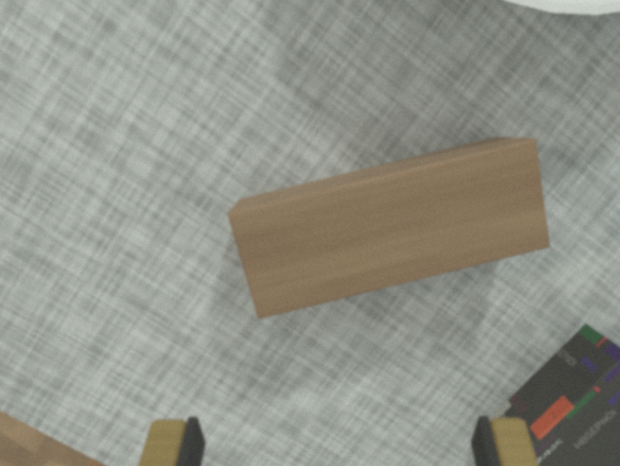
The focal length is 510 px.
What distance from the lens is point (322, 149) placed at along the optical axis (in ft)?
0.721

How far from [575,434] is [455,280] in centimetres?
8.3

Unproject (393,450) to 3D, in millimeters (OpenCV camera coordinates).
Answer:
(42, 108, 249)

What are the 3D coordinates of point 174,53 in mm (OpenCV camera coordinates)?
(-54, -71, 212)

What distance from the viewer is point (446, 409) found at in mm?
245

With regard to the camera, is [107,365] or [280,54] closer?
[280,54]

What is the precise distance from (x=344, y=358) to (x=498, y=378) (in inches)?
3.01

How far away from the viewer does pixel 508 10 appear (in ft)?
0.688

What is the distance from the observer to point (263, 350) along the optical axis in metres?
0.237

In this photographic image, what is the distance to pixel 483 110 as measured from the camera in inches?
8.56

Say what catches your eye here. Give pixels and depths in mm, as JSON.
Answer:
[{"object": "block", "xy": [390, 224], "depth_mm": 185}, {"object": "box", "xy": [607, 438], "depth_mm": 212}]

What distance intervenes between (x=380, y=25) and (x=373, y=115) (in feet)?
0.117

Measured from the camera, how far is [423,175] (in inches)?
7.15

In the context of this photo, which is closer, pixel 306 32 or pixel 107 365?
pixel 306 32

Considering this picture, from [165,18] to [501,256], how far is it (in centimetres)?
15.9

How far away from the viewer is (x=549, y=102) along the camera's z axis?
217 millimetres

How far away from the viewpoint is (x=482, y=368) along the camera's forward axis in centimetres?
24.1
